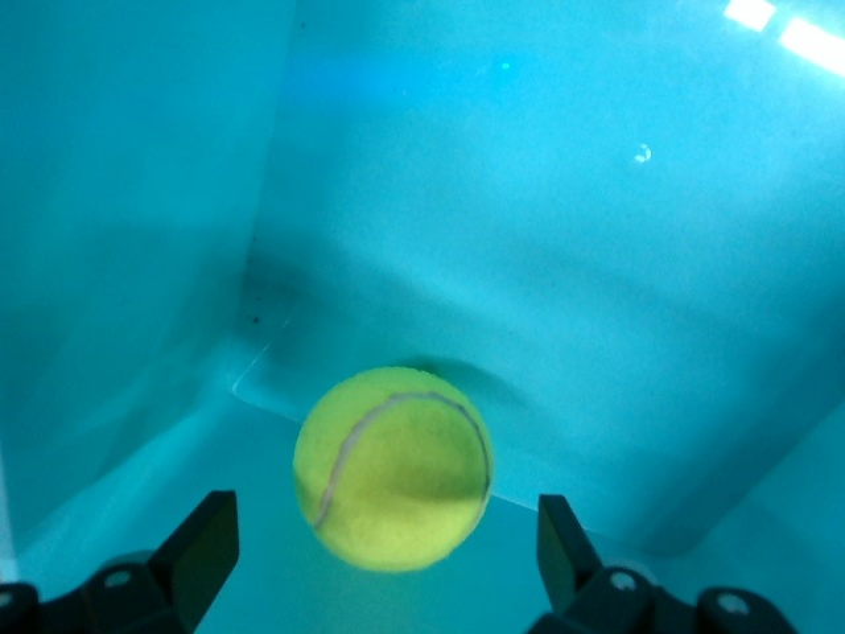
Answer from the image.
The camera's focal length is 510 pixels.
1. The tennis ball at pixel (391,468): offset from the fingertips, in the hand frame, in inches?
0.0 inches to the left, 0.4 inches up and 0.2 inches forward to reach the tennis ball at pixel (391,468).
